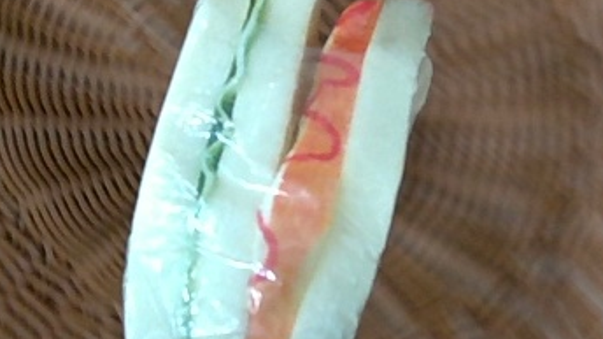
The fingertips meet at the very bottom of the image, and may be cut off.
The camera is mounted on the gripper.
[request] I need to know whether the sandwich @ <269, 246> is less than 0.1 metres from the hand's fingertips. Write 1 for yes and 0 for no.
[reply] 1
